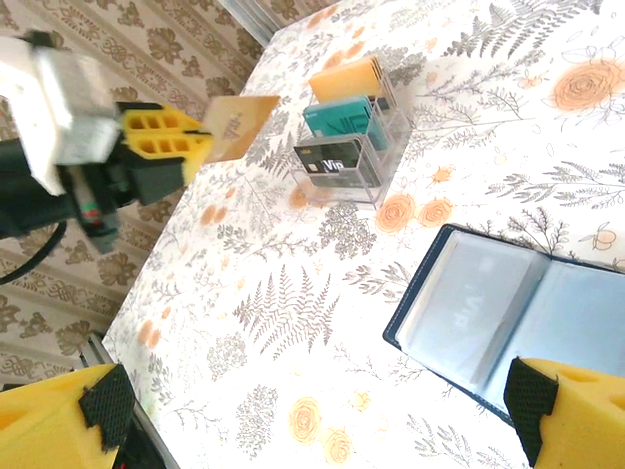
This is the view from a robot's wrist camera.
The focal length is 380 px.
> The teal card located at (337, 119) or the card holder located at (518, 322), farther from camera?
the teal card
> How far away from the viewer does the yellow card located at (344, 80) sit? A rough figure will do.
~38cm
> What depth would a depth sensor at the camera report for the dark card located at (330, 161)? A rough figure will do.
~39cm
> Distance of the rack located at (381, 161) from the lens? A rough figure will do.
~36cm
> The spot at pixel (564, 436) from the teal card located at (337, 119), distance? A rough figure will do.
~34cm
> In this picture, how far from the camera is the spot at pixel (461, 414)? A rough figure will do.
~24cm
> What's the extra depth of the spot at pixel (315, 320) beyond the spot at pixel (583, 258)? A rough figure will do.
~12cm
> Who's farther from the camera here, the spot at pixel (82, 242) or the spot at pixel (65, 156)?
the spot at pixel (82, 242)
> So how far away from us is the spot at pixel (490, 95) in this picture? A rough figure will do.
~34cm
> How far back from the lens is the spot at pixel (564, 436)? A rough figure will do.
~7cm
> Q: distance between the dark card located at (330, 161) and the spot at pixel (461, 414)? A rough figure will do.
~25cm
